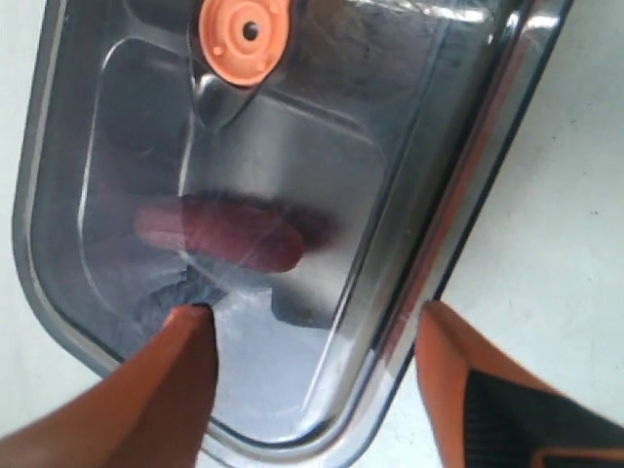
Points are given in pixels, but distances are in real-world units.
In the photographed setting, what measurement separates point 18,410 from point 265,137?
13.05 inches

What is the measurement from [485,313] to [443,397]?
0.090 meters

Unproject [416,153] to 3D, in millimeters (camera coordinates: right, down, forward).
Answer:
(41, -22, 184)

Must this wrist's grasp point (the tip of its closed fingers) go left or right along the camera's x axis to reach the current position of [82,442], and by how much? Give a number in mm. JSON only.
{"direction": "left", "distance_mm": 32}

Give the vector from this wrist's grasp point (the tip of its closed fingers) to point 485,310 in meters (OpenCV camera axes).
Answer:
(0.063, 0.004, 0.059)

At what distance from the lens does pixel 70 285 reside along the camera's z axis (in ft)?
0.735

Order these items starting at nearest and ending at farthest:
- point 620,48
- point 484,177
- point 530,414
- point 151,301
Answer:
point 530,414
point 620,48
point 484,177
point 151,301

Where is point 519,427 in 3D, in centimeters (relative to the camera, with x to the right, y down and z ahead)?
(2.9, 3.0, 6.8)

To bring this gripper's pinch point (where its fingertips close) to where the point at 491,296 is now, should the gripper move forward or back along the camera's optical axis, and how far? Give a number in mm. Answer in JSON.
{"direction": "forward", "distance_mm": 57}

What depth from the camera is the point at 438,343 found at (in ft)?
0.325

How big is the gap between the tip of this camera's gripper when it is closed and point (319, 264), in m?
0.096

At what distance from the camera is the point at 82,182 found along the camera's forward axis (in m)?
0.225

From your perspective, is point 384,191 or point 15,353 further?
point 15,353

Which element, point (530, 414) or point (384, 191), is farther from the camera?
point (384, 191)

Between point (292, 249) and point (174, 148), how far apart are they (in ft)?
0.272

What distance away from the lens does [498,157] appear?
168mm

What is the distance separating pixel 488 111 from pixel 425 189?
0.117 ft

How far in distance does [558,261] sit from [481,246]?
0.025 metres

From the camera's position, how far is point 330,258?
213mm

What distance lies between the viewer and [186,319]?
0.105m

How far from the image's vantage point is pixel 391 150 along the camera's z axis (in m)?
0.191

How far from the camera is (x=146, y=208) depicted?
9.51 inches

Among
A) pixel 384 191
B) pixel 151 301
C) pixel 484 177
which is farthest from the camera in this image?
pixel 151 301

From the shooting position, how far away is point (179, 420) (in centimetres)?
9.0

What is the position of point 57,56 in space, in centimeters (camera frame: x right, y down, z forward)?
(-10.3, -6.4, 19.7)

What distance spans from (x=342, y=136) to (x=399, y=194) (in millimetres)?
35

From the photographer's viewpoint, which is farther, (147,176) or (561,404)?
(147,176)
